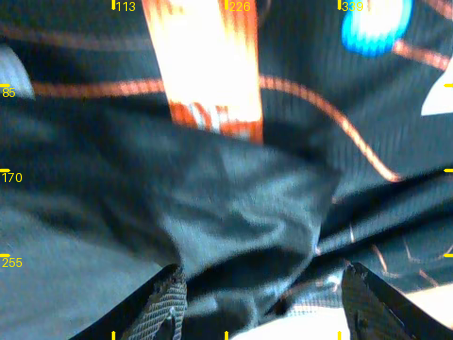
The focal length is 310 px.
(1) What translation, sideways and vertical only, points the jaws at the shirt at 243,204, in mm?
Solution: Left: 6 mm, then up: 21 mm
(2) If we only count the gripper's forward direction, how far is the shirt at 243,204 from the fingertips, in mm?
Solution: ~10 mm
